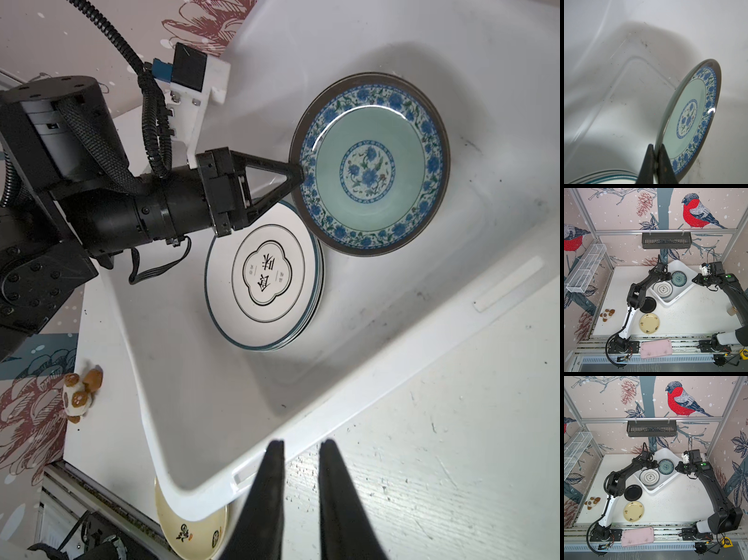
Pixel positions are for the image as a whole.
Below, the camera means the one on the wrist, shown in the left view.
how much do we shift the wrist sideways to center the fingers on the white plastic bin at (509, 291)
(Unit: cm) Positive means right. 11.0
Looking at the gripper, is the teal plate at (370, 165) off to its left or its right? right
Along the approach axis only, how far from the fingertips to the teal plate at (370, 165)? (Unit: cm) 24.0
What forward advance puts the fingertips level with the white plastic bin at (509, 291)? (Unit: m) 0.079
